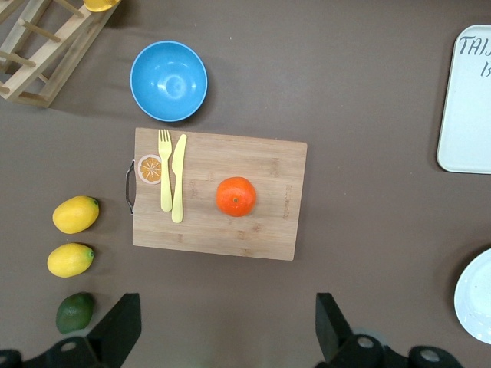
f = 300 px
jaw tip to the orange seen at 235,192 distance (cm) = 36.2
